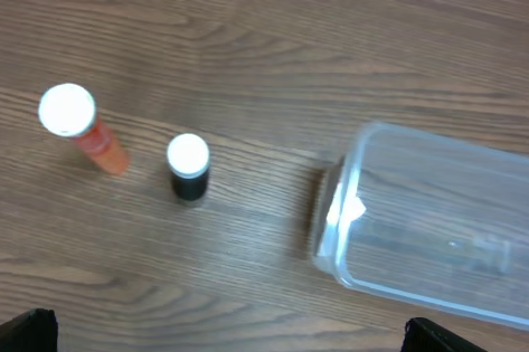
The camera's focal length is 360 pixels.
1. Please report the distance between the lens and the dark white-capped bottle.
26 centimeters
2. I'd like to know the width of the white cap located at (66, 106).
4 centimeters
